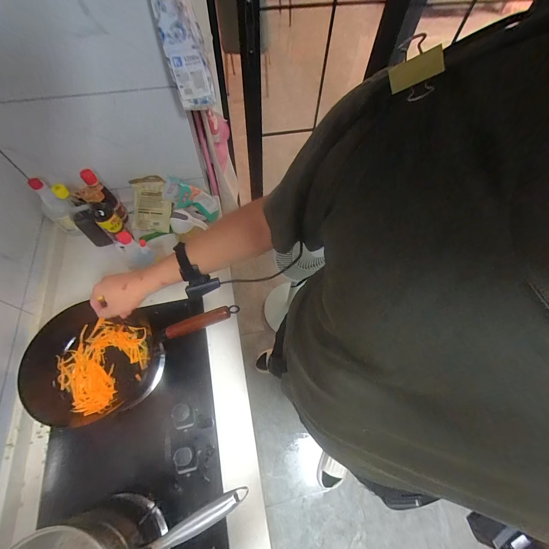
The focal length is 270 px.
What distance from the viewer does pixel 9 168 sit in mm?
803

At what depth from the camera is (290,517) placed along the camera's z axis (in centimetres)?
127.5

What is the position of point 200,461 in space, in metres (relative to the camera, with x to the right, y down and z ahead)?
(-0.180, 0.458, 0.651)

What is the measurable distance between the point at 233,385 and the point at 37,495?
1.677 feet

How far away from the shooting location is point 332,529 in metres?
1.27

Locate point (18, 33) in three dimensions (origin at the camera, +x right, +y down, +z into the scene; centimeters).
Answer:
(-66.3, -62.2, 68.8)

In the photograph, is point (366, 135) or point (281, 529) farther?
point (281, 529)

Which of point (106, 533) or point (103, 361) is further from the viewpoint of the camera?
point (103, 361)

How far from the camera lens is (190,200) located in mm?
918

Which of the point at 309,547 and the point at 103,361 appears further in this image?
the point at 309,547

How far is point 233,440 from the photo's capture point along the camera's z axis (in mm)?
682

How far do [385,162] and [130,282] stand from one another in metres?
0.47

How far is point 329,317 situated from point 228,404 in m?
0.56

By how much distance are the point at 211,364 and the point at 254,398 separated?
33.53 inches

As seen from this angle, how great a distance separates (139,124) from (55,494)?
1.06m

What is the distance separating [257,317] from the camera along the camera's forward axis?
1.73 m

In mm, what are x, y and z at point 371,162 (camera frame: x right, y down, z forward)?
(80, -93, 220)

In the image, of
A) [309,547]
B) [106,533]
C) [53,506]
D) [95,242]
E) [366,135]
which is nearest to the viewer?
[366,135]

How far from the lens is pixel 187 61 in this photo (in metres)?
0.67

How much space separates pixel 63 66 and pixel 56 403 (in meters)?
0.91

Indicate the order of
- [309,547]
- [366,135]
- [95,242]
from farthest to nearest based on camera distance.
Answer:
1. [309,547]
2. [95,242]
3. [366,135]

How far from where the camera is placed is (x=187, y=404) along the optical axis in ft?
2.30

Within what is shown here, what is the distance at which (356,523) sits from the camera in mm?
1281
